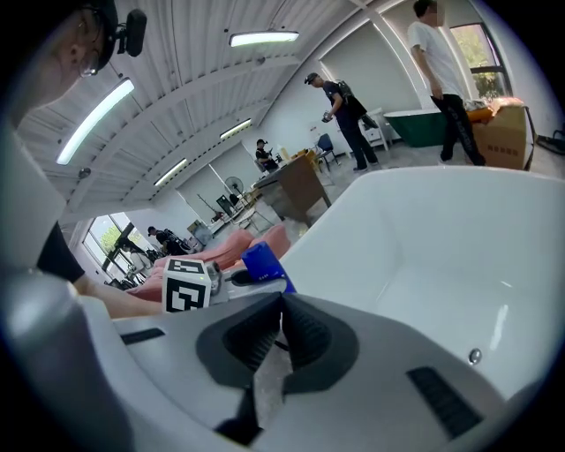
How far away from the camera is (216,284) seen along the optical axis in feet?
0.592

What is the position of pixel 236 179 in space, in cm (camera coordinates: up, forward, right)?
(159.6, 420.1, -165.5)

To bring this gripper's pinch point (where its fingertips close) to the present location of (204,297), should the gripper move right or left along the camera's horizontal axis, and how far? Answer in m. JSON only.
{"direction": "left", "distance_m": 0.098}

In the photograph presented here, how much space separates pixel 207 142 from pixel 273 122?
7.976 feet

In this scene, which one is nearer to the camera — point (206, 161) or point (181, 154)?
point (181, 154)

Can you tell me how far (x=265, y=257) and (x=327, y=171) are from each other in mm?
3173

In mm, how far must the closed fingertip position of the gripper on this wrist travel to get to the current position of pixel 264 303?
25

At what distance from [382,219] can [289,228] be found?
1.405m

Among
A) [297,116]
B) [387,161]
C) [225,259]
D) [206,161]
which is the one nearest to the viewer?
[225,259]

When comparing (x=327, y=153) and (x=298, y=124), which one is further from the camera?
(x=298, y=124)

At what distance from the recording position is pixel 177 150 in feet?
8.790

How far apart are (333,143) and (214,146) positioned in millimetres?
3964

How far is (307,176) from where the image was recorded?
143.3 centimetres

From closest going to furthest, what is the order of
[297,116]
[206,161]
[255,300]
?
[255,300] → [297,116] → [206,161]

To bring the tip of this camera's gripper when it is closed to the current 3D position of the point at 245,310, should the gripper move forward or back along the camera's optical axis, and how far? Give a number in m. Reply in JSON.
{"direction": "back", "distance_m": 0.031}

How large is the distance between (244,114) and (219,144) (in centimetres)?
142.2

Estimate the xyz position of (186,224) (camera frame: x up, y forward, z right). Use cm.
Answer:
(7.5, 411.9, -351.7)

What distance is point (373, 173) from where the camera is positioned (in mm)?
544

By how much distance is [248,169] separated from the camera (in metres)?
4.484

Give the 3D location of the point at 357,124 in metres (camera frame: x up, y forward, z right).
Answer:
(1.533, 1.543, 1.072)

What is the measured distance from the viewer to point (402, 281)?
0.503 meters

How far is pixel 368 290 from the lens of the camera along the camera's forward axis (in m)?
0.520

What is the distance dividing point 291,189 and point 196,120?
3.145 m

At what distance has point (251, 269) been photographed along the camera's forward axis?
22.3 centimetres

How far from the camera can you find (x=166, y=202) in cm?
372.4

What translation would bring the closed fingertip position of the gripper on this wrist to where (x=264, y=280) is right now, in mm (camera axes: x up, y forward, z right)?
(-42, 118, -30)
